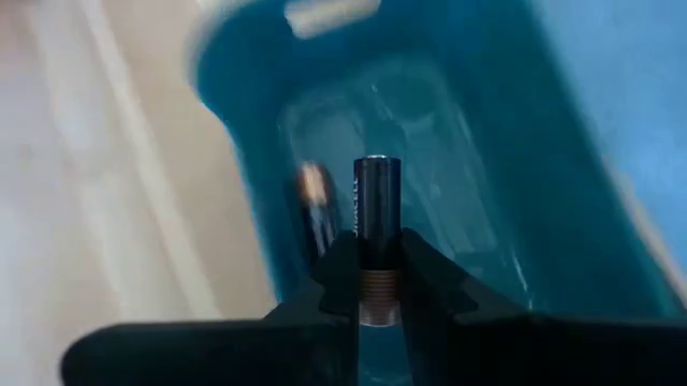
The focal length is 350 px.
What's the distance to the surface at 54,224 from the camera position? Roughly is fine. Reply in plain English.
The range from the camera to the surface at 54,224 is 6in.
What's the distance to the surface at 409,138 from the camera position? Roughly is fine. Reply in plain English.
The range from the camera to the surface at 409,138 is 6in.
What's the distance to the surface at 436,30 from the camera position? Roughly is fine. Reply in plain English.
The range from the camera to the surface at 436,30 is 5in.
What's the distance to the surface at 259,203 from the camera position? Roughly is fine. Reply in plain English.
The range from the camera to the surface at 259,203 is 5in.
What's the distance to the surface at 288,202 from the camera position? Roughly is fine. Reply in plain English.
The range from the camera to the surface at 288,202 is 5in.
What's the distance to the surface at 267,219 from the camera position? Roughly is fine. Reply in plain English.
The range from the camera to the surface at 267,219 is 5in.
Are the camera and the surface at 151,217 separated by more than 13in? Yes or no?
No.
